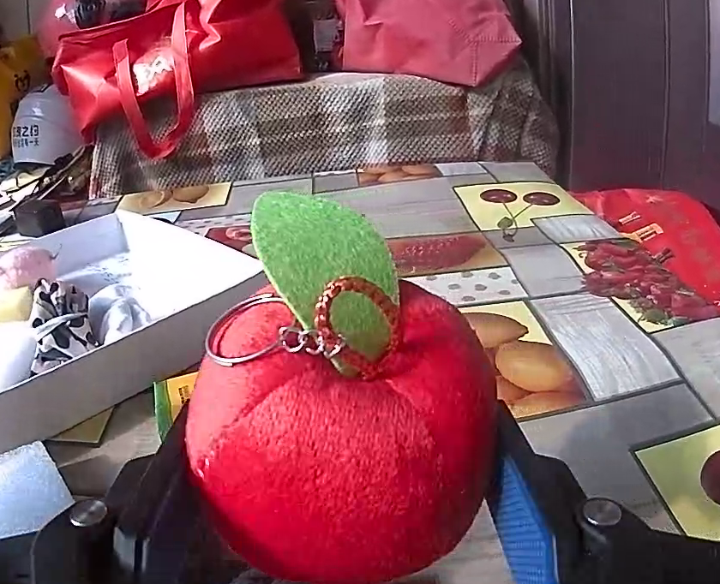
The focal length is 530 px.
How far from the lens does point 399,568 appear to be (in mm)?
88

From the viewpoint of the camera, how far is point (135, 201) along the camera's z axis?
646 mm

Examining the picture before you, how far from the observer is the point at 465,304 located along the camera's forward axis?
14.26 inches

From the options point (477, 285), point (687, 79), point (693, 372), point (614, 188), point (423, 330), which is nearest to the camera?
point (423, 330)

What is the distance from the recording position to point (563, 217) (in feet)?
1.61

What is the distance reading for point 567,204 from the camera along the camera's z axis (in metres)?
0.52

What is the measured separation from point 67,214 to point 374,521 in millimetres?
696

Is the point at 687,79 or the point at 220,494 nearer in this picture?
the point at 220,494

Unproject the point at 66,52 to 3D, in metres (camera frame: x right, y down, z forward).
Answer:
(-0.493, -0.400, 0.724)

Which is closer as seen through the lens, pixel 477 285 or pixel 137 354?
pixel 137 354

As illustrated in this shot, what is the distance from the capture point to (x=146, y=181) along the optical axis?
2.642 feet

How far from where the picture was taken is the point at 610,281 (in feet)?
1.20

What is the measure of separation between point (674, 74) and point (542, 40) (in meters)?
0.23

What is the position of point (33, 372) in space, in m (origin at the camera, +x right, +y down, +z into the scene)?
(-0.199, 0.051, 0.277)

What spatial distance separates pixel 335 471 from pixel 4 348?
1.009 ft

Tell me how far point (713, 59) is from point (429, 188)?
472mm

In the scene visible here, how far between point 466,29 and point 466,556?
673 mm

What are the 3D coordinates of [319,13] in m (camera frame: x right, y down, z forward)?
(-0.071, -0.501, 0.857)

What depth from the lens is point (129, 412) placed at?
0.27 meters

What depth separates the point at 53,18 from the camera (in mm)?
787

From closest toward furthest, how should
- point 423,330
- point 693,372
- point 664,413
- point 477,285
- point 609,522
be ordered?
point 609,522 → point 423,330 → point 664,413 → point 693,372 → point 477,285

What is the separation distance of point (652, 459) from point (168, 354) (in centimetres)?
26.5

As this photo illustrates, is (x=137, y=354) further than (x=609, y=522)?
Yes
